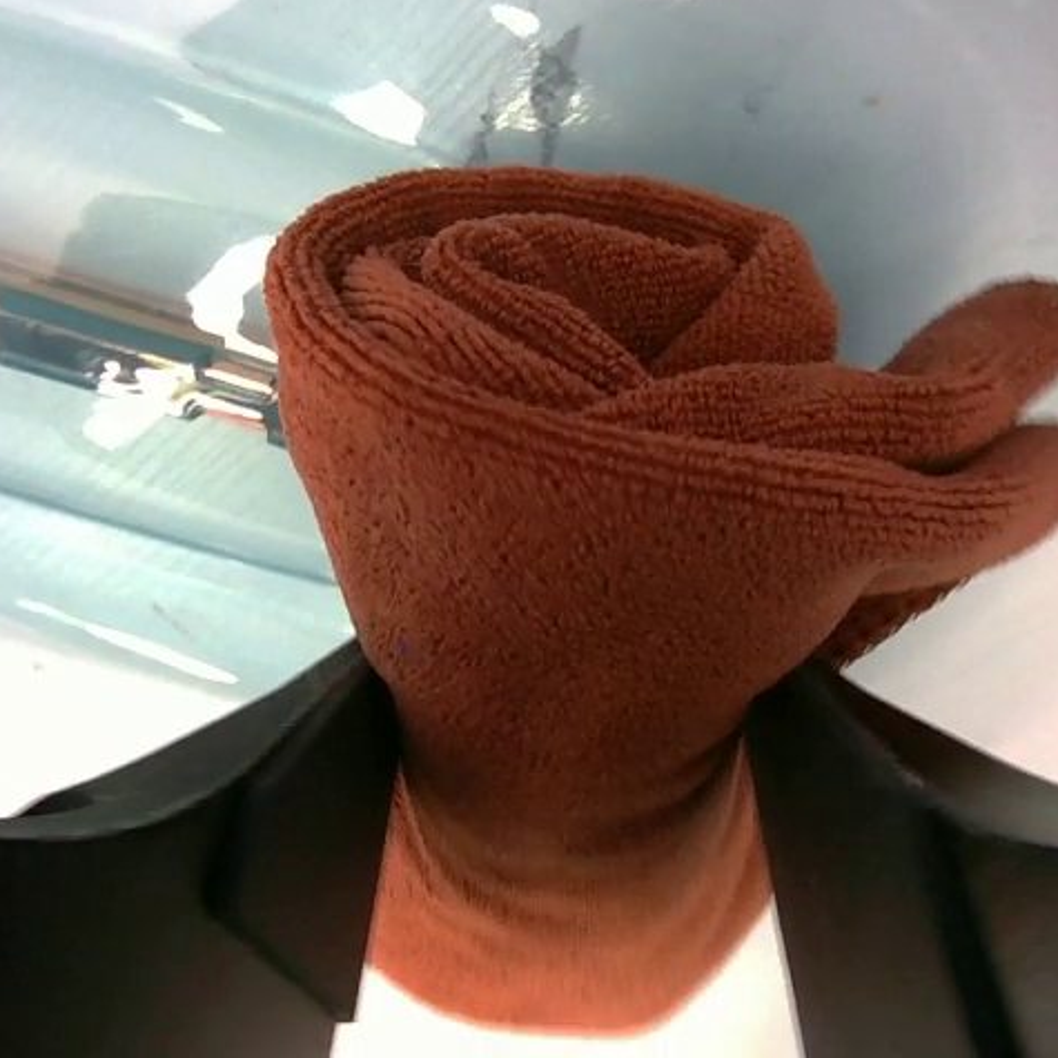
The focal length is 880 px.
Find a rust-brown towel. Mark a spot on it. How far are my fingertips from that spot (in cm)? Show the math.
Where the fingertips would meet: at (573, 643), depth ≈ 14.9 cm
Rust-brown towel: at (611, 491), depth ≈ 8.6 cm
Ahead = object depth - fingertip depth = 8.6 - 14.9 = -6.3 cm
Right of the fingertips ≈ 0.4 cm
Down from the fingertips ≈ -2.2 cm
Total distance = sqrt(ahead^2 + right^2 + down^2) = sqrt((-6.3)^2 + 0.4^2 + (-2.2)^2) = 6.7 cm
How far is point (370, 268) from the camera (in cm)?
9.7
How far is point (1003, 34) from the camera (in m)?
0.14
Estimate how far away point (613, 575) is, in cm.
9.1
